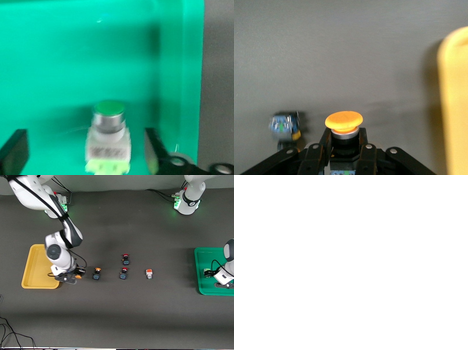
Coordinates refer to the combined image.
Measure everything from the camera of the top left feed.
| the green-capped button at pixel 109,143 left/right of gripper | right |
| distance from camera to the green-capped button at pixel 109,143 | 18.7 cm |
